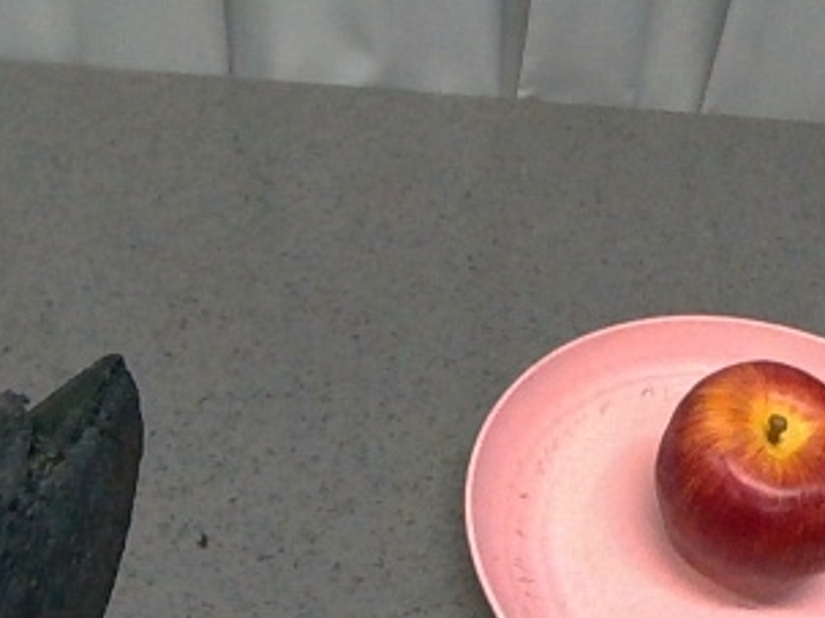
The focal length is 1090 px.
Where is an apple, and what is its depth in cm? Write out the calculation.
Position in the image: (766, 480)
Edges: (713, 579), (814, 376)
Size in the image = sqrt((814 - 713)^2 + (579 - 376)^2) = 227 px
Real size ≈ 8.3 cm
Distance from the camera = focal length * real size / size in the image = 1090 * 8.3 / 227 = 39.9 cm
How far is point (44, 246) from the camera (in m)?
0.581
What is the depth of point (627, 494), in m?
0.446
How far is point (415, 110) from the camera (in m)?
0.731
